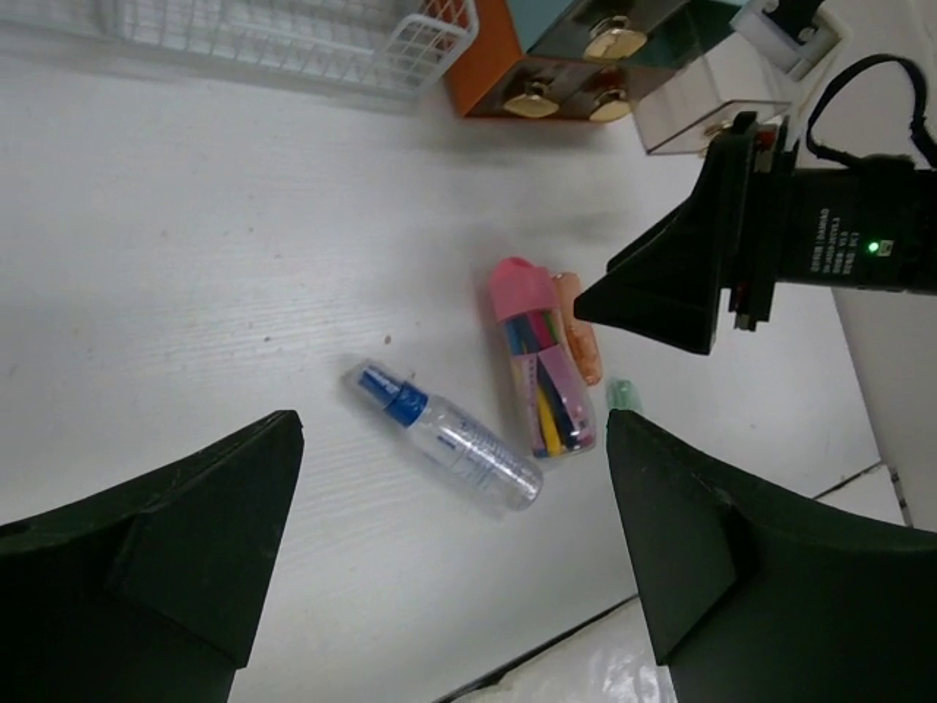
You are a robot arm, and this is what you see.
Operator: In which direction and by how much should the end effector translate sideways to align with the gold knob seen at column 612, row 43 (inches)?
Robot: 3.5 to the right
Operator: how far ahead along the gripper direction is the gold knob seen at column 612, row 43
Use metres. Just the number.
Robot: 0.276
